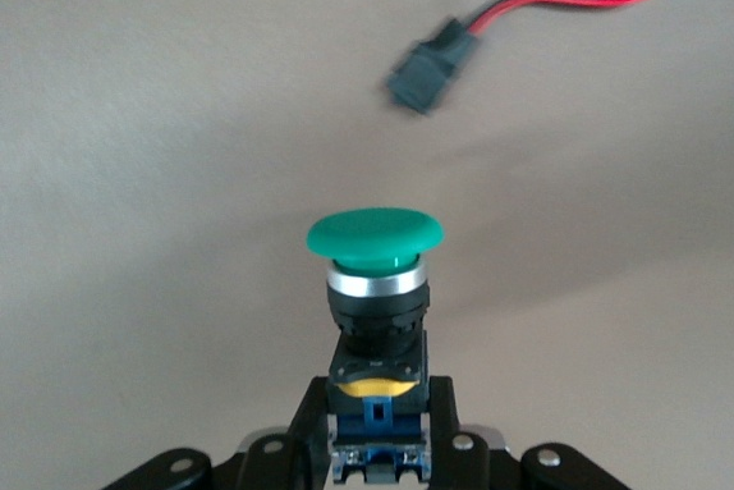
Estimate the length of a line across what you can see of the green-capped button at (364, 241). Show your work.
Physical span ≈ 4.0 cm
Endpoints: (306, 241), (441, 241)
Apparent span = 441 - 306 = 135 px
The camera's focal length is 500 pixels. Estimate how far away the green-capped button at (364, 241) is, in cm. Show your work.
Depth = focal length × physical span / apparent span = 500 × 4.0 / 135 = 14.8 cm
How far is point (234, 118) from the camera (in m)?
0.20
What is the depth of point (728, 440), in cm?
25.6
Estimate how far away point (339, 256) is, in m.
0.14
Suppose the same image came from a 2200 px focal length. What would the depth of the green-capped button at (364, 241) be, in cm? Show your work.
Depth = focal length × physical span / apparent span = 2200 × 4.0 / 135 = 65.2 cm
